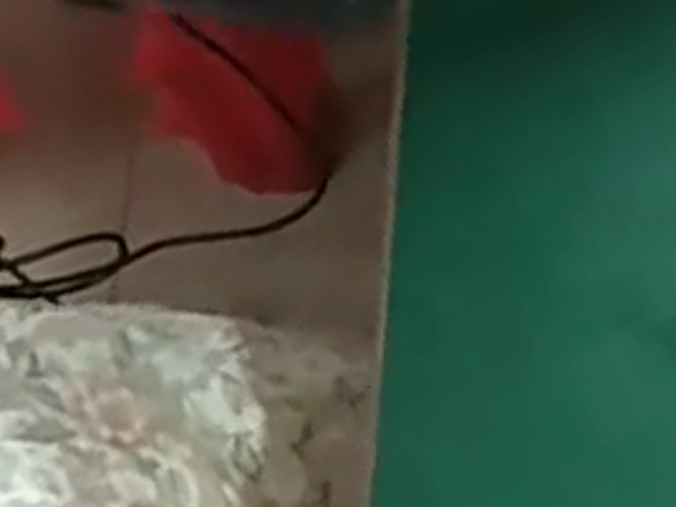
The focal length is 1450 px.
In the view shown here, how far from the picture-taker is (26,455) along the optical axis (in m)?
0.426

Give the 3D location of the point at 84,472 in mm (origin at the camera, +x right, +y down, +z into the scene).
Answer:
(-71, 63, 428)

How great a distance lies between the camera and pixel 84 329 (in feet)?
1.567

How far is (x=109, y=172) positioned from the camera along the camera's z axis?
995mm

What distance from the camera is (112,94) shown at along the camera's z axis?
0.974 metres

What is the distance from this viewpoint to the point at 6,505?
0.405m

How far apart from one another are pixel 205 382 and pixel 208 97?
52.2cm

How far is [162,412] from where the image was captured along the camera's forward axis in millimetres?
461

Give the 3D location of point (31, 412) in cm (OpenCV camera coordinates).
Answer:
(-8.9, 4.7, 44.4)

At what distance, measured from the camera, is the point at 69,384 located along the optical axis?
0.468 meters

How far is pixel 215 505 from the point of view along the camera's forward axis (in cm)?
45.5

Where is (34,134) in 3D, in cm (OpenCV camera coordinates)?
(-19.6, -7.7, 99.4)

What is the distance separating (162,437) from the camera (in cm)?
46.3
